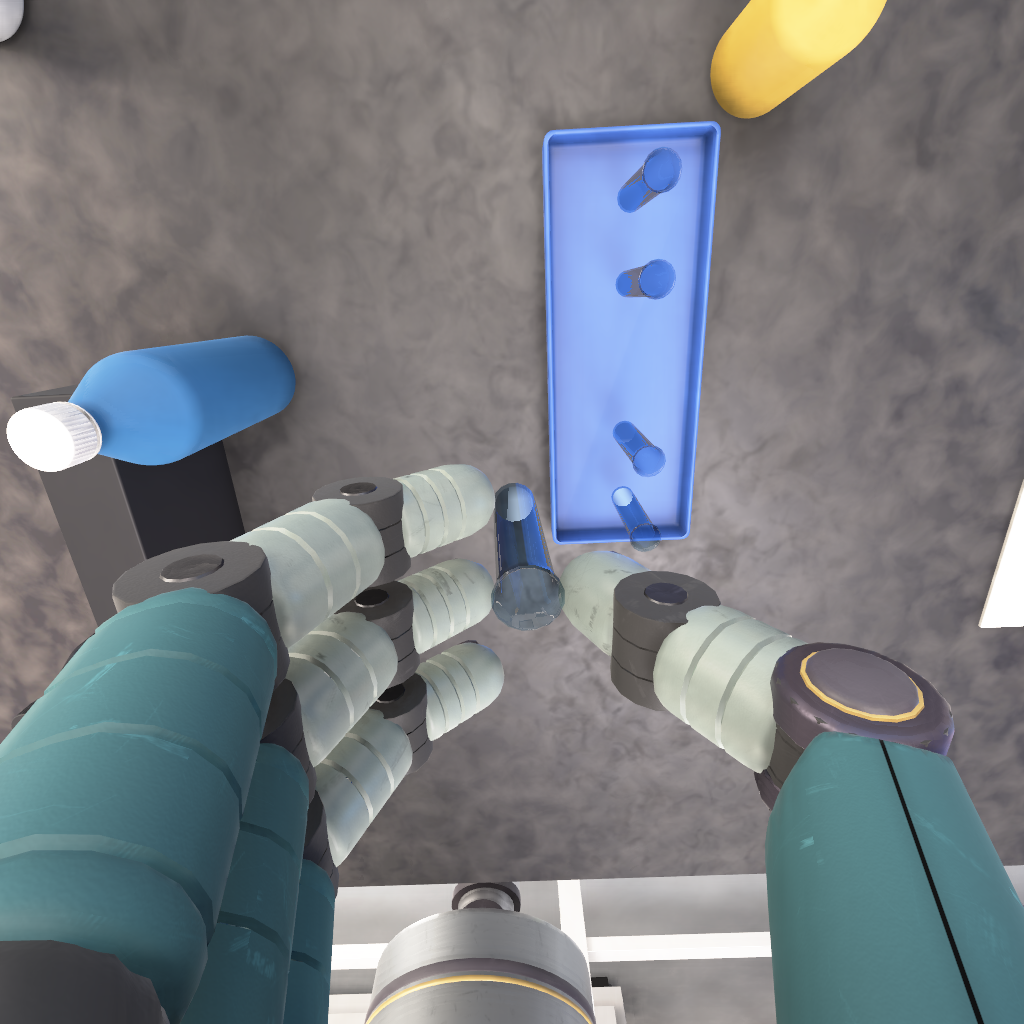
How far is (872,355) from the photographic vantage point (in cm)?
51.7

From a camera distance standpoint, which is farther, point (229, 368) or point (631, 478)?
point (631, 478)

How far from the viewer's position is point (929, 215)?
0.474m

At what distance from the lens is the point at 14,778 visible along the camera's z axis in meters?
0.062

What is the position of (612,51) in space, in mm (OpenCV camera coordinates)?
(80, -368, 432)

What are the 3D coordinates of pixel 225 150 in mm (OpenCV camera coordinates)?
(-242, -305, 456)

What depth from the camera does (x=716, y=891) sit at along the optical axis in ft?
6.481

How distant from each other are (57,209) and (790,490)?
2.415ft

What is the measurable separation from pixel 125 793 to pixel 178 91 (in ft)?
1.906

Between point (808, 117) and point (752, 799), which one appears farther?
point (752, 799)

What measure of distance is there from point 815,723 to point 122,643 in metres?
0.130

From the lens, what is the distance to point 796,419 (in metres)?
0.539

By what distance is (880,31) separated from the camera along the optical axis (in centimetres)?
42.7

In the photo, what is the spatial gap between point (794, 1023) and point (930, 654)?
734 millimetres

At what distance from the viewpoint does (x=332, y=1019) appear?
2013mm

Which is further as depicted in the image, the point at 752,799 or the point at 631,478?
the point at 752,799

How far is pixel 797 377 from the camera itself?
52.4 cm

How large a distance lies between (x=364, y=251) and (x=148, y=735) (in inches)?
19.63

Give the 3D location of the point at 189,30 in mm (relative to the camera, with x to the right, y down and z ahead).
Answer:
(-255, -380, 427)

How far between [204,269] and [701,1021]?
3.142m

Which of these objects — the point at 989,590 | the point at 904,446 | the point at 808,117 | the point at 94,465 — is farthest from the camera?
the point at 989,590

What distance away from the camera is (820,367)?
0.521m

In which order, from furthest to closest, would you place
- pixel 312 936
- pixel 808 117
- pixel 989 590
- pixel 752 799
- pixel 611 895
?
1. pixel 611 895
2. pixel 752 799
3. pixel 989 590
4. pixel 808 117
5. pixel 312 936
